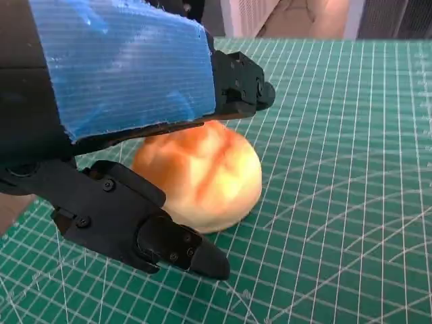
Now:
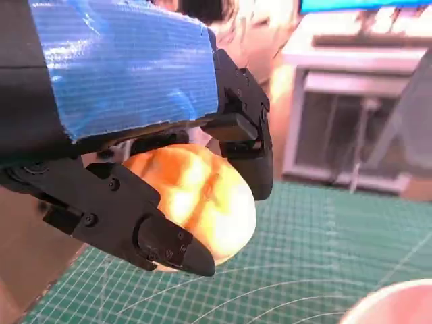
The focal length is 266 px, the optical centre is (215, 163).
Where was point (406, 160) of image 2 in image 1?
out of view
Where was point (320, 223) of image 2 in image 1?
[407, 82]
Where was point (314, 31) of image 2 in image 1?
out of view
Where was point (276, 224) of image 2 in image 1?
[339, 88]
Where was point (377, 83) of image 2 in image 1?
out of view
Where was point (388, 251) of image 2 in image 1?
out of view
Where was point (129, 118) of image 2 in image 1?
on the gripper
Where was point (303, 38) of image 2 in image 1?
out of view
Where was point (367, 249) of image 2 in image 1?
out of view
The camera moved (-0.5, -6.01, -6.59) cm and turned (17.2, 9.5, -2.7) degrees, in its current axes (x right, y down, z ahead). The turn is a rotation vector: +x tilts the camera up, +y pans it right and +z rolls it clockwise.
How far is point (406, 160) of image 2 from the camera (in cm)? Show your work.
In image 1: out of view, so can't triangulate
Depth ≈ 88.6 cm
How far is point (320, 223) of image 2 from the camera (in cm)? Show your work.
In image 1: (407, 82)
Lens distortion: small
Corrected for the turn = (407, 82) rotated by (-17.2, -9.5, 2.7) degrees = (342, 175)
Shift in y = 175 - 223 = -48 px
Pixels from centre = 175 - 163 = 12 px
Depth = (focal length * move down - pixels from centre * move ahead) / shift = (266 * (-6.01) - 12 * (-6.59)) / (-48) = (-1598.66 - (-79.08)) / (-48) = -1519.58 / (-48) = 31.7 cm
